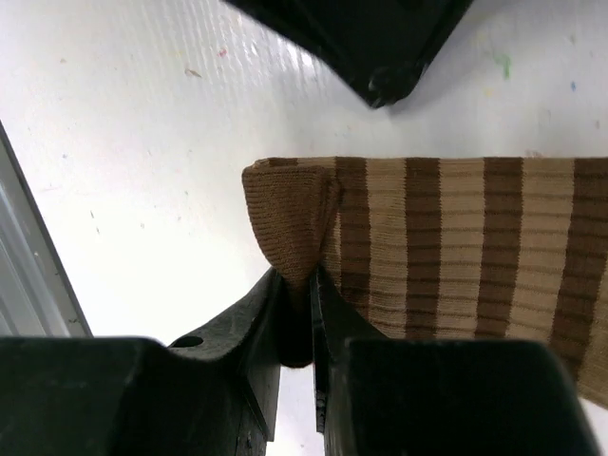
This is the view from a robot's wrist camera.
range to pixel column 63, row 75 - 6.2 in
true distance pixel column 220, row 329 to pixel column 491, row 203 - 3.6 in
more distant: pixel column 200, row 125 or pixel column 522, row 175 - pixel column 200, row 125
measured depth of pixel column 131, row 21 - 5.6 in
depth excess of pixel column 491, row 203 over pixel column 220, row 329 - 1.4 in
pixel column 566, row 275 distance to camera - 4.7 in
